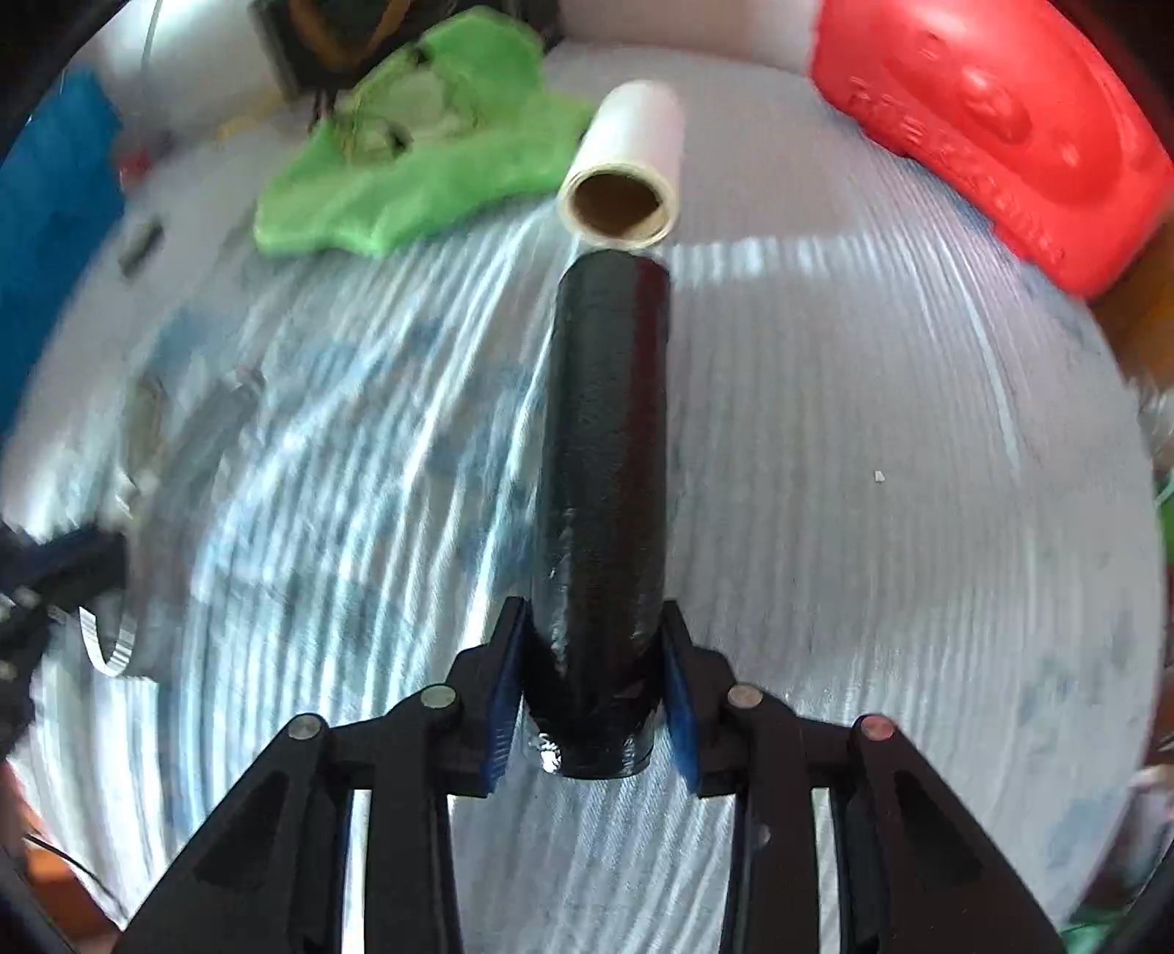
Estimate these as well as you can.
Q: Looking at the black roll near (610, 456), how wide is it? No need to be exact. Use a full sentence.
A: The breadth of the black roll near (610, 456) is about 1 inch.
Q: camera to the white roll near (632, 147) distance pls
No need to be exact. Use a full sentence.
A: The camera's distance to the white roll near (632, 147) comes out to 5 inches.
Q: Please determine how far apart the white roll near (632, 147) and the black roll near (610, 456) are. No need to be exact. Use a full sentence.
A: Measured in 3D, the distance from the white roll near (632, 147) to the black roll near (610, 456) is 5 inches.
